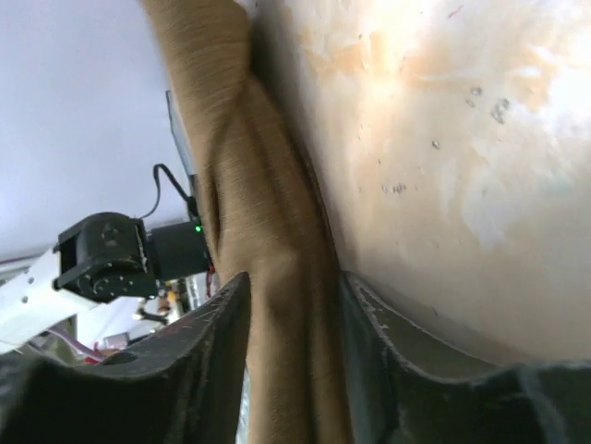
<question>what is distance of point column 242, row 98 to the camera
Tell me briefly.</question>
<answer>Maybe 15.9 cm.</answer>
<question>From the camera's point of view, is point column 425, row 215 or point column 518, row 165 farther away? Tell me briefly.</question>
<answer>It's point column 425, row 215.</answer>
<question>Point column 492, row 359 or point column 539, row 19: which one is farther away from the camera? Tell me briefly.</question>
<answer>Point column 492, row 359 is the more distant one.</answer>
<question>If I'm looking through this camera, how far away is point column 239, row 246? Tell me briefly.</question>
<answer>Its depth is about 15.4 cm.</answer>
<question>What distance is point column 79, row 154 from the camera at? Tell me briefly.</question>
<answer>About 66.0 cm from the camera.</answer>
